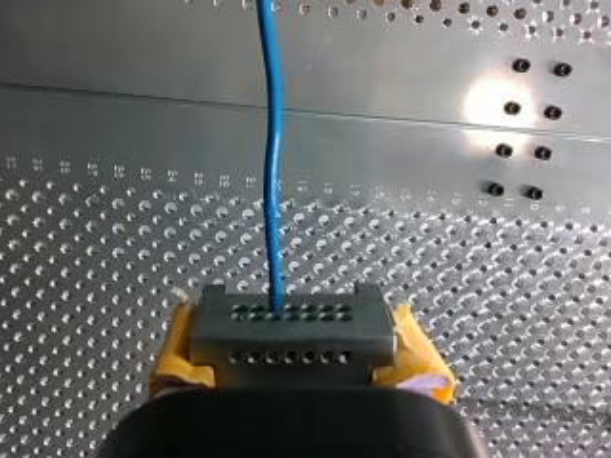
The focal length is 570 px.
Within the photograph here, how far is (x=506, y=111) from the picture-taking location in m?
0.431

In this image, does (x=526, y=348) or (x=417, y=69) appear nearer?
(x=417, y=69)

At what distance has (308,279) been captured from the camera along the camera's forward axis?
0.466m

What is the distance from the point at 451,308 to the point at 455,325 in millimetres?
16

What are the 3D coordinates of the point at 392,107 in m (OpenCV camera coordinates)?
(0.064, -0.089, 0.428)

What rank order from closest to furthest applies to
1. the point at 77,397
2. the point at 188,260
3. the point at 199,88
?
the point at 199,88
the point at 188,260
the point at 77,397

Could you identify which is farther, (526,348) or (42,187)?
(526,348)

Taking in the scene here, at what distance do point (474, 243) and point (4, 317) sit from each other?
15.09 inches

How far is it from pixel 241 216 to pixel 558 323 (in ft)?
0.902

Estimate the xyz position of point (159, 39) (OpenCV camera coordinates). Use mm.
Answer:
(-103, -134, 408)

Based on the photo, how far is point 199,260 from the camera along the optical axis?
0.454 metres

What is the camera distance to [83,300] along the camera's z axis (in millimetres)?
459

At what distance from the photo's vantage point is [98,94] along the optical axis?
417 mm

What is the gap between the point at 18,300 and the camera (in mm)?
456

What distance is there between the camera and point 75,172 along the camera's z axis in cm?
43.1

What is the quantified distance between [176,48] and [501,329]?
33.8 centimetres

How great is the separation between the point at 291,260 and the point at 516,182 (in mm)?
183

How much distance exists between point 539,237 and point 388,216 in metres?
0.120

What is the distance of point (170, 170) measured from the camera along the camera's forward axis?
17.08 inches

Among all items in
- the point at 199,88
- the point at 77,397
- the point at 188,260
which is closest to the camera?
the point at 199,88

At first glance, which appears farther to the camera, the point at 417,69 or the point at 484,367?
the point at 484,367

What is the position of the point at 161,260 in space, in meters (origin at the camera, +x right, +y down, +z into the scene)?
(-0.115, 0.025, 0.452)

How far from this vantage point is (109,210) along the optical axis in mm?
440
